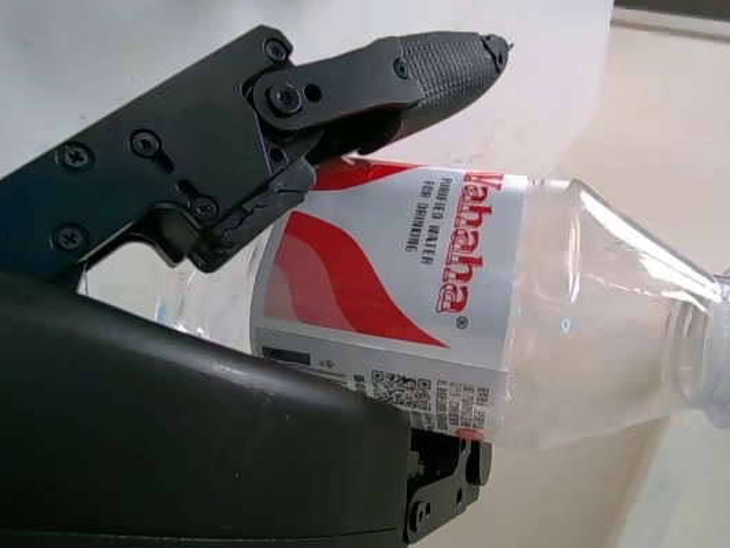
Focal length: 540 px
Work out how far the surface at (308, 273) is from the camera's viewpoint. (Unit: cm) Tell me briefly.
About 10.1 centimetres.
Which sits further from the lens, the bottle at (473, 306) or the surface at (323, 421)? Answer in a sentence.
That would be the bottle at (473, 306).
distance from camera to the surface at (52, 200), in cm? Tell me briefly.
Looks like 6.9 centimetres.
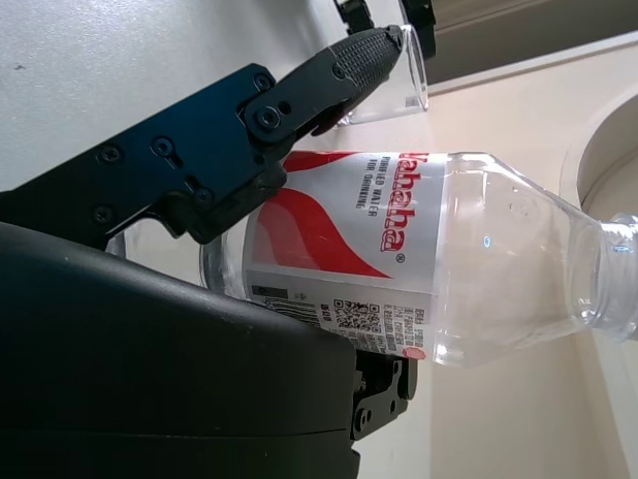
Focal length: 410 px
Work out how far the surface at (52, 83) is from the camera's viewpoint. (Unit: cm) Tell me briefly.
About 13.4 centimetres.
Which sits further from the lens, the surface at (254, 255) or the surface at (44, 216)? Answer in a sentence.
That would be the surface at (254, 255).
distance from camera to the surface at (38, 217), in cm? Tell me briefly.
Looks like 6.7 centimetres.
